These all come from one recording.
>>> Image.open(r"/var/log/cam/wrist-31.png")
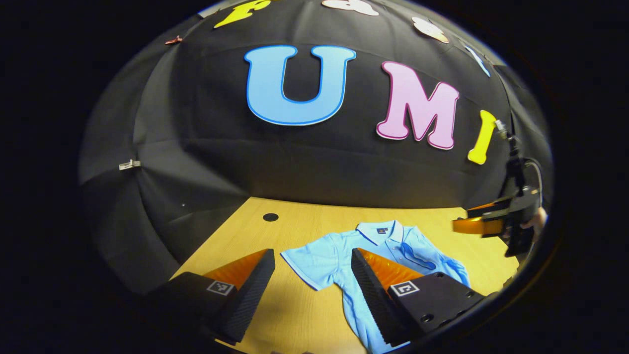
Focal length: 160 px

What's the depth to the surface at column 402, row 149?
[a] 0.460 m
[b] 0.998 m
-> [a] 0.460 m
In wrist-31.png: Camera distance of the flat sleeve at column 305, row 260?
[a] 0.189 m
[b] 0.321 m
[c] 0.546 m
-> [b] 0.321 m
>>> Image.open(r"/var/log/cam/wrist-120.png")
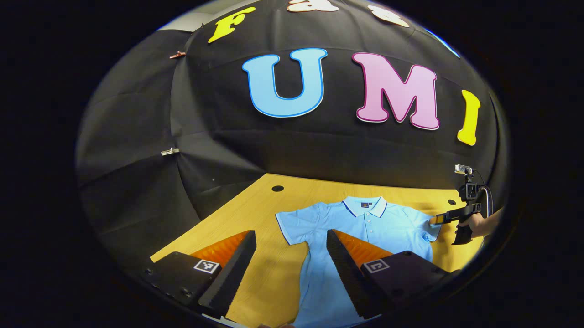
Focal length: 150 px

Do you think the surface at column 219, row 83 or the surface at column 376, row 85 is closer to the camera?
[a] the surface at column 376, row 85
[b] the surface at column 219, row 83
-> [a] the surface at column 376, row 85
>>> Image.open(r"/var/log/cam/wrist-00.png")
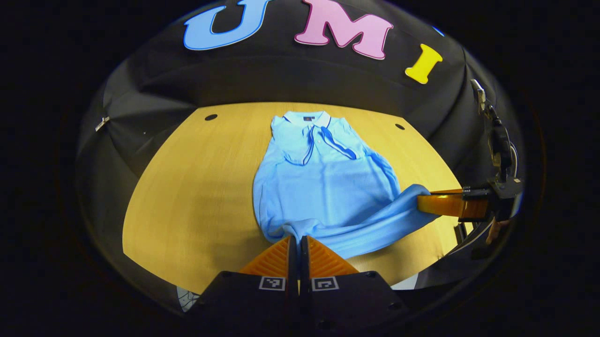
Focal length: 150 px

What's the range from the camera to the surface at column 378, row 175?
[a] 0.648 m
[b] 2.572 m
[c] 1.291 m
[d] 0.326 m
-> [d] 0.326 m
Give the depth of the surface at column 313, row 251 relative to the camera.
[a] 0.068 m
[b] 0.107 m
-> [b] 0.107 m
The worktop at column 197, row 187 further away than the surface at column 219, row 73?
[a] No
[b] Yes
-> [a] No
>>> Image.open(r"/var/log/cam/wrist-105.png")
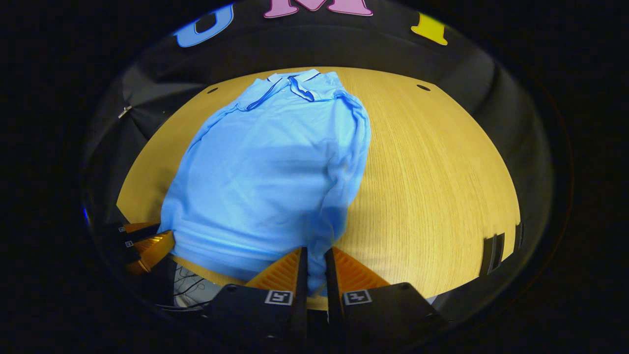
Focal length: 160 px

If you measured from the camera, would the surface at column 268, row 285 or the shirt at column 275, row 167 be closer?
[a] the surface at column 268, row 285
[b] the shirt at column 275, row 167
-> [a] the surface at column 268, row 285
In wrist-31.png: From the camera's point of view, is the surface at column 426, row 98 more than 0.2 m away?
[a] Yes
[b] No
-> [a] Yes
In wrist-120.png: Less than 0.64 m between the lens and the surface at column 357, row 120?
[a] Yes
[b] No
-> [a] Yes
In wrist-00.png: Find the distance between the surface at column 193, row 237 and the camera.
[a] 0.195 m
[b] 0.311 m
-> [a] 0.195 m
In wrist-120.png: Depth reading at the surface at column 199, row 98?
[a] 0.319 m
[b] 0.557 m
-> [b] 0.557 m
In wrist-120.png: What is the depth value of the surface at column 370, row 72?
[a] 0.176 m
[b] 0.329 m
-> [b] 0.329 m
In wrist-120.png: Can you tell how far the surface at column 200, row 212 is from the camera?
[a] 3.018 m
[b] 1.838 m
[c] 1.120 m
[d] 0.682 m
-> [d] 0.682 m
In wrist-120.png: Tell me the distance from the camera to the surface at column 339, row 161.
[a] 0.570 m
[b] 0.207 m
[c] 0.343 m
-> [a] 0.570 m
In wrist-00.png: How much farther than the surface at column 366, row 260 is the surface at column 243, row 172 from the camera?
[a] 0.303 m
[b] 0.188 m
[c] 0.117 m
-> [c] 0.117 m
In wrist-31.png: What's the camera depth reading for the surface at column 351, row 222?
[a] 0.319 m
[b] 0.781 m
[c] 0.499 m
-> [c] 0.499 m
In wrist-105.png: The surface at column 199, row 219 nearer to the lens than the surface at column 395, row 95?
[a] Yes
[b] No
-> [a] Yes
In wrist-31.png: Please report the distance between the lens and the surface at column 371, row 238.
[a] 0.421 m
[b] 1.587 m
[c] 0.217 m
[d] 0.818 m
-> [a] 0.421 m
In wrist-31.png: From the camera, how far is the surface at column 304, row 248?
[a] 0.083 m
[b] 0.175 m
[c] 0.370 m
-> [c] 0.370 m
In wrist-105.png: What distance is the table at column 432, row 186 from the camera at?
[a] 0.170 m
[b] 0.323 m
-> [a] 0.170 m
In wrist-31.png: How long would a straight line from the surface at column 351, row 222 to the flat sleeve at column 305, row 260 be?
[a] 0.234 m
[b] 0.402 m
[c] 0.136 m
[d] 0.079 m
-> [a] 0.234 m
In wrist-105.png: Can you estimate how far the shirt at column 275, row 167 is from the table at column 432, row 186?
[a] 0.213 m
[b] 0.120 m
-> [a] 0.213 m
